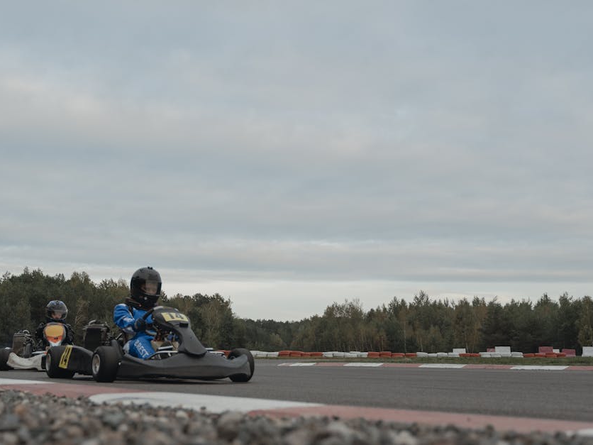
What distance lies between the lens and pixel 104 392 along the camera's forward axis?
25.6ft

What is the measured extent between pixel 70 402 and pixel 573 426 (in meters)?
4.10

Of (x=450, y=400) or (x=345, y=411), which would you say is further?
(x=450, y=400)

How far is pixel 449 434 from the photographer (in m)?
4.12

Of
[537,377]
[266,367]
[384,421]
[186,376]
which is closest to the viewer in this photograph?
[384,421]

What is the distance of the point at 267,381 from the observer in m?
11.6

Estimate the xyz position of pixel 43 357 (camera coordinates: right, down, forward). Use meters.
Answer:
(-5.67, 3.03, 16.89)

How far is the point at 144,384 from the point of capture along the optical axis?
403 inches

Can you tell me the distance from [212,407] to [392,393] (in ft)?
9.85

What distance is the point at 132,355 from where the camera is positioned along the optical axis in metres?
11.1

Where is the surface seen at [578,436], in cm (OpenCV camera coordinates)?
(153, 116, 426)

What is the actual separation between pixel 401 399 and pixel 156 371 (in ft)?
13.5

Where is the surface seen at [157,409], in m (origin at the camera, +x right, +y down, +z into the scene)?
(-1.08, 1.46, 5.92)

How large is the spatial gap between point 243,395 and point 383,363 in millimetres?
16283

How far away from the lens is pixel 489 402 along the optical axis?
7.18m

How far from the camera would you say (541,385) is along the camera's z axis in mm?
10528

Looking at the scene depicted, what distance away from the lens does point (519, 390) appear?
9349 mm

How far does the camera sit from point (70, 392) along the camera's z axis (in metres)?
8.17

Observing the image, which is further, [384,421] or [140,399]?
[140,399]

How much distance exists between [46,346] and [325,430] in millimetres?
15130

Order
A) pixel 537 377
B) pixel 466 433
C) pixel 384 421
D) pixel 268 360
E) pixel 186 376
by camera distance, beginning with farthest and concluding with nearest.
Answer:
pixel 268 360
pixel 537 377
pixel 186 376
pixel 384 421
pixel 466 433

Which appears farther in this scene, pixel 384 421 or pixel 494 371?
pixel 494 371

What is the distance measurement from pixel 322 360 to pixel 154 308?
57.5 ft
